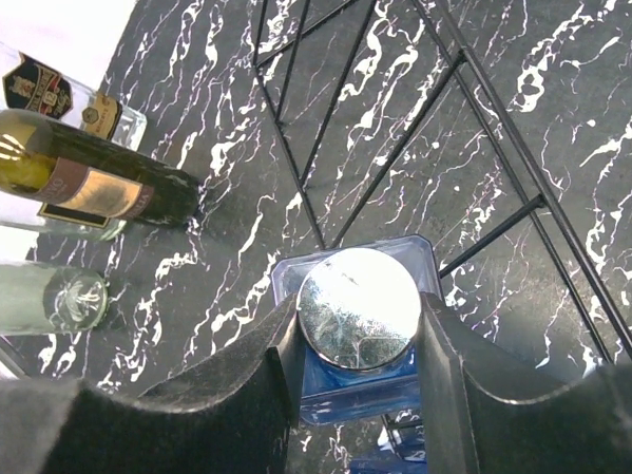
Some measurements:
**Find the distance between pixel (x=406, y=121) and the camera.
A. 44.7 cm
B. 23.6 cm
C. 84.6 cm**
A

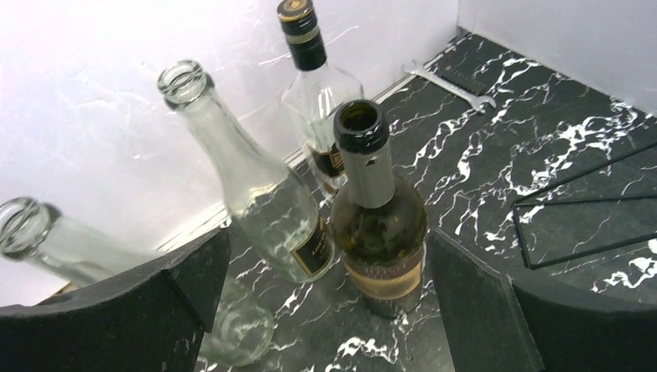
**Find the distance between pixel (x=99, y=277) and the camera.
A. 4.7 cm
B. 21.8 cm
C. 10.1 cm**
B

